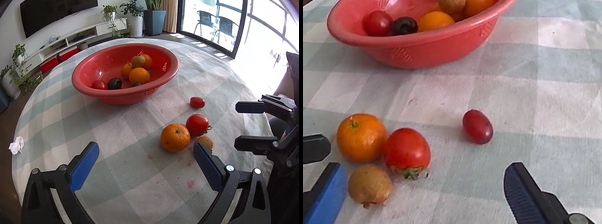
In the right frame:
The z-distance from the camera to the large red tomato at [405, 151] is 16.4 centimeters.
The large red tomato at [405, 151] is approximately 3.2 centimeters in width.
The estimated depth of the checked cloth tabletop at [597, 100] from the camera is 18.0 centimeters.
